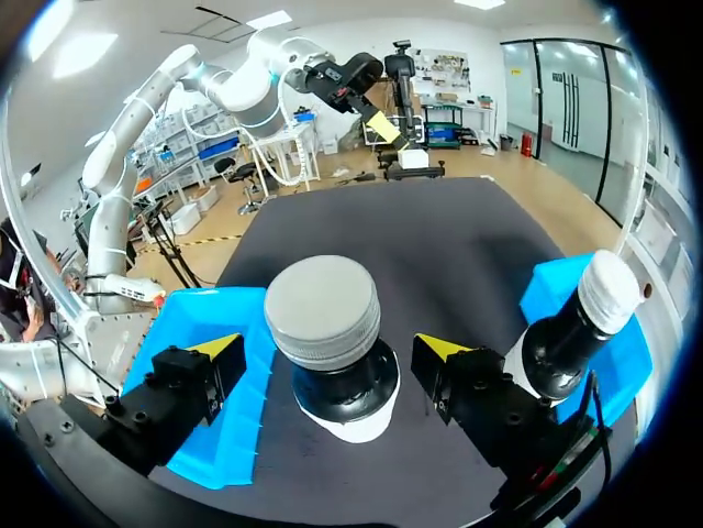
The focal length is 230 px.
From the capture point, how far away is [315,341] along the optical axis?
0.06m

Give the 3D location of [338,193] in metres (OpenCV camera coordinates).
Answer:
(0.002, -0.167, 0.591)

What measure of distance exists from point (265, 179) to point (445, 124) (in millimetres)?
3022

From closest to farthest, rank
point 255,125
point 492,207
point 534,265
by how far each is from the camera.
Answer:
point 534,265 → point 255,125 → point 492,207

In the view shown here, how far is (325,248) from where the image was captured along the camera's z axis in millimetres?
421

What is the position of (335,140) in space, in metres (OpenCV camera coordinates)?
(-0.041, -2.036, 3.693)

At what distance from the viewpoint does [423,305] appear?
29.3 cm

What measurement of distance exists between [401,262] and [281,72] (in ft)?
1.29

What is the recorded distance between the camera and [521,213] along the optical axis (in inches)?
16.03

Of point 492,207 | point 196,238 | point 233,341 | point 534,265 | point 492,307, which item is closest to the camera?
point 233,341

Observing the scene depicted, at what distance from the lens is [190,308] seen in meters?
0.29

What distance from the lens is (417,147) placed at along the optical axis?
229.6cm

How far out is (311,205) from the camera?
561 mm

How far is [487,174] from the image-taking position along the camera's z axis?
2327 millimetres

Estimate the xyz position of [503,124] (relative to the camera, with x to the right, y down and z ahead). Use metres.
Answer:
(3.349, -2.676, 3.224)

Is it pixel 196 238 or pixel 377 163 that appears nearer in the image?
pixel 196 238

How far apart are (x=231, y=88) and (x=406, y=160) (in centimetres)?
221.6

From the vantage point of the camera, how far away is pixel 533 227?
36.6 cm

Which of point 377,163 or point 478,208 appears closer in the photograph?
point 478,208

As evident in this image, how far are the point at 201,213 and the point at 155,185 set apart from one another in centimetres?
80.8

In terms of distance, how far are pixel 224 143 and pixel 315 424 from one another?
448.2cm

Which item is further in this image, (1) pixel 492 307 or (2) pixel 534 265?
(2) pixel 534 265

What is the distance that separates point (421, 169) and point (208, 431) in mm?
2505
